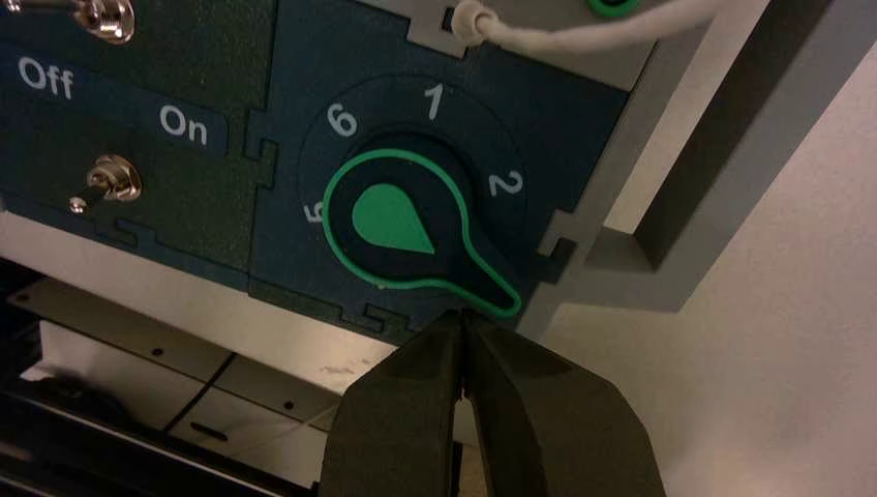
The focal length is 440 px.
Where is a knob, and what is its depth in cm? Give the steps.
Pixel: (398, 222)
Edge pixels: (349, 270), (473, 214)
Apparent size = sqrt((473 - 349)**2 + (270 - 214)**2) = 136 px
Actual size ~ 4.0 cm
Distance = focal length * actual size / apparent size = 440 * 4.0 / 136 = 12.9 cm
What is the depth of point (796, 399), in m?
0.258
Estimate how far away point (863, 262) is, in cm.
21.4
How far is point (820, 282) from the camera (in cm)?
22.2
